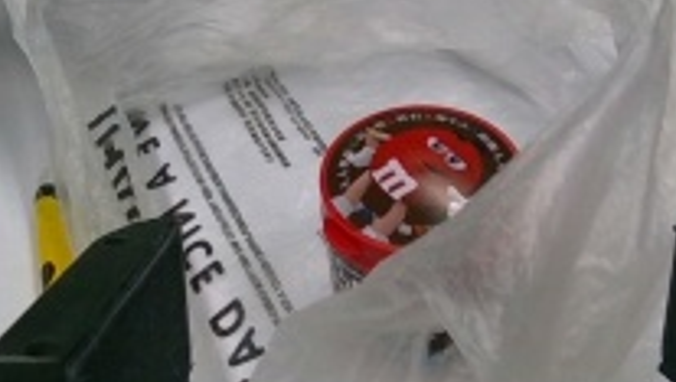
[INFO] closest between point (x=409, y=96) and the lid at (x=416, y=187): the lid at (x=416, y=187)
[INFO] spatial distance the lid at (x=416, y=187) to point (x=586, y=197): 6.2 cm
[INFO] point (x=475, y=315) depth from viewpoint: 14.0 cm
